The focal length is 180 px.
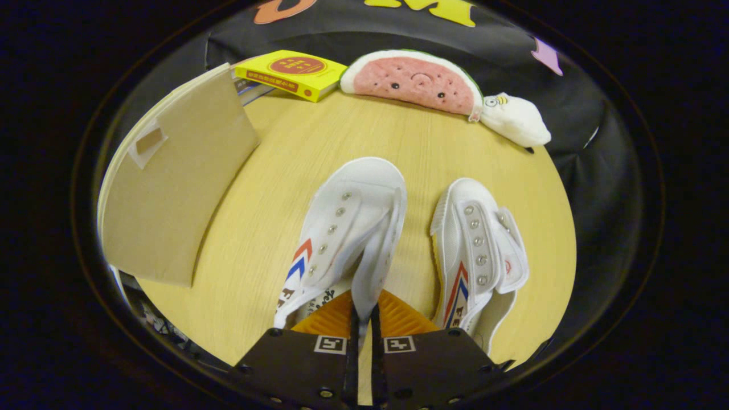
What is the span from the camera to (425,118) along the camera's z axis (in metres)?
0.311

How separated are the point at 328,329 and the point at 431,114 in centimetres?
42.0

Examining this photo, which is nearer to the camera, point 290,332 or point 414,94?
point 290,332

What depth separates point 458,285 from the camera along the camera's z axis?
0.128 m

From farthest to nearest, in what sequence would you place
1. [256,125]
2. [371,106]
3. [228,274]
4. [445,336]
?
[371,106], [256,125], [228,274], [445,336]

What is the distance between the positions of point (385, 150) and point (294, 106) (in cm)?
22.1

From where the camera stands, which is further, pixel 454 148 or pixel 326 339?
pixel 454 148

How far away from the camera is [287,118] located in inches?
10.42

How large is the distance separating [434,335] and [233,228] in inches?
8.86

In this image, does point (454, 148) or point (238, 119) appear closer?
point (238, 119)

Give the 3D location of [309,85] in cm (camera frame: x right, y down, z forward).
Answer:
(-11.3, -26.5, 25.2)

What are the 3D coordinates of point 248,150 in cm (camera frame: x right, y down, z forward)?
(-17.5, -9.6, 20.8)

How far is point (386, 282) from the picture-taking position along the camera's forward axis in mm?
162

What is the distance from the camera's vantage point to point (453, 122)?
32.1cm

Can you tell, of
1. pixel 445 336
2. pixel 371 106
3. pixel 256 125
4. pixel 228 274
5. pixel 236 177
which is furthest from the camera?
pixel 371 106

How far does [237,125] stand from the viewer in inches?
6.41

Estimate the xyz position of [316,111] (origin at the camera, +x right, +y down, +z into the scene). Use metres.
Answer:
(-0.097, -0.203, 0.282)

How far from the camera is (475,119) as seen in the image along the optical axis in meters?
0.317

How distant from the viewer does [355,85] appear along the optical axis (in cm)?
27.8

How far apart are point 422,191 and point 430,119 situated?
207 millimetres

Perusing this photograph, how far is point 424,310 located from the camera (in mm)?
153

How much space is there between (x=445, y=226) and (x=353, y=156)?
15.2cm

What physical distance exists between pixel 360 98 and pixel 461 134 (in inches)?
8.80
